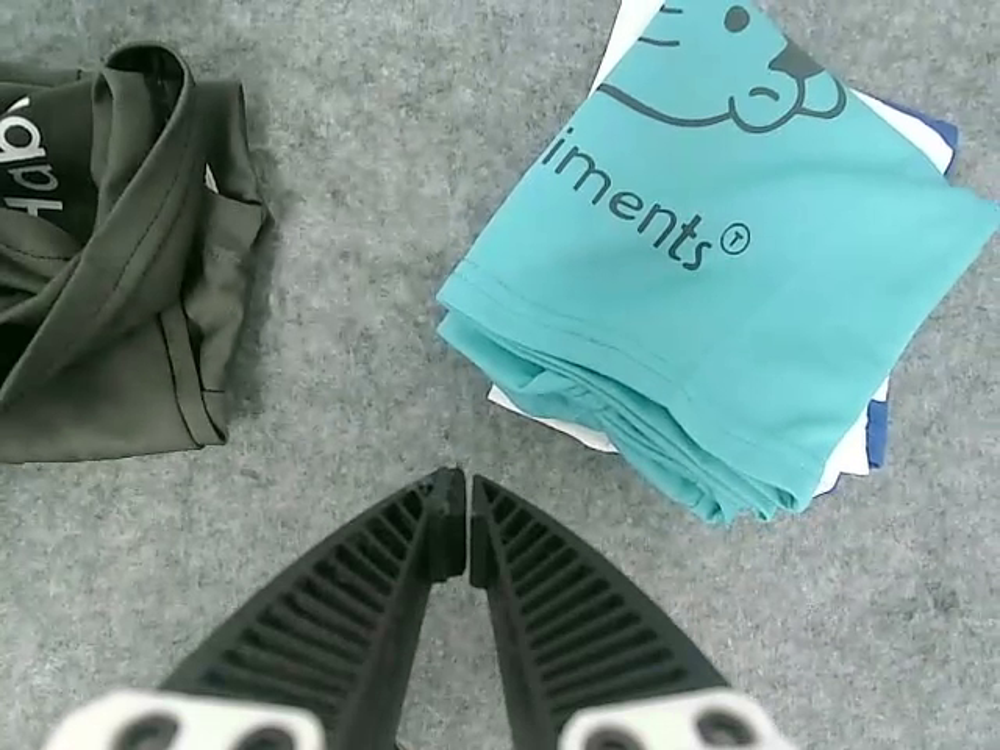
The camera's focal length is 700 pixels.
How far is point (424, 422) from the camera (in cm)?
28.3
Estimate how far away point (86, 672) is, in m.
0.259
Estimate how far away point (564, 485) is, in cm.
29.2
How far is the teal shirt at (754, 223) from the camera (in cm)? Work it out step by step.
Real span ≈ 16.0 cm
Opposite edges: (614, 452), (841, 83)
Span in the image = √((841 - 614)² + (452 - 83)²) = 433 px
Depth = focal length × real span / span in the image = 700 × 16.0 / 433 = 25.9 cm
